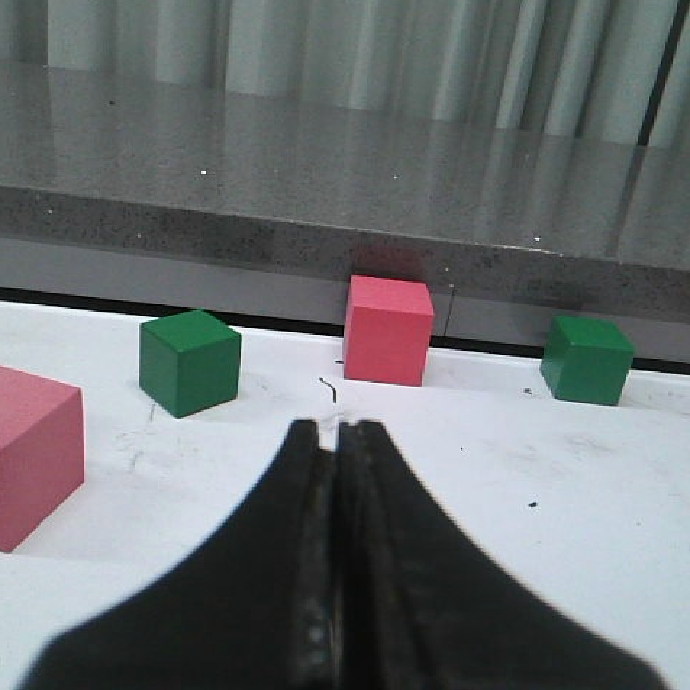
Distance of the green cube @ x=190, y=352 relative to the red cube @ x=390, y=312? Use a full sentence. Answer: Taking depth into account, the red cube @ x=390, y=312 and the green cube @ x=190, y=352 are 14.5 centimetres apart.
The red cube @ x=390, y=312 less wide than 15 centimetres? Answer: yes
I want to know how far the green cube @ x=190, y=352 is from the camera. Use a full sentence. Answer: From the lens, the green cube @ x=190, y=352 is about 44.4 centimetres away.
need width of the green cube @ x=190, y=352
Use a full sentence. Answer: A grasp on the green cube @ x=190, y=352 requires a jaw opening of about 6.4 centimetres.
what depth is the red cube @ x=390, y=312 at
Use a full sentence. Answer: The red cube @ x=390, y=312 sits 50.5 centimetres from the camera.
